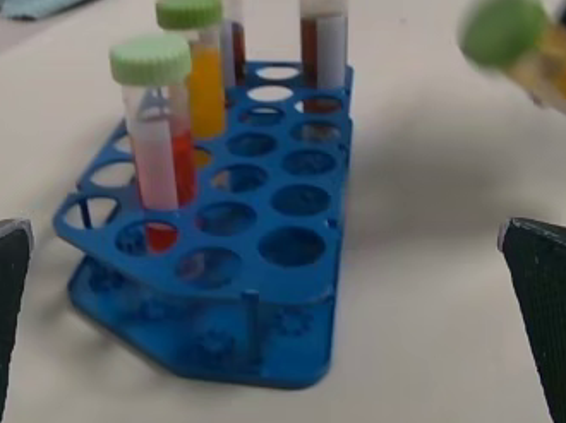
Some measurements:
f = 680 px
What's the depth to the spot at pixel (155, 247) (centimeters)?
Answer:
29.9
In this picture, how far from the camera is the spot at pixel (496, 9) (centimeters)?
Answer:
33.2
Judging from the image, how far is the spot at pixel (155, 247) from the spot at pixel (496, 9) (centimeters)?
Answer:
19.8
What's the spatial distance between the spot at pixel (9, 0) and the spot at pixel (530, 307) (centimeters)?
Answer:
74.8
So how far away from us is the spot at pixel (359, 154) in this picture (centimeters)?
Answer:
43.0
Estimate how far from the lens the spot at pixel (9, 0) is. Give it in centimeters.
Answer:
71.8
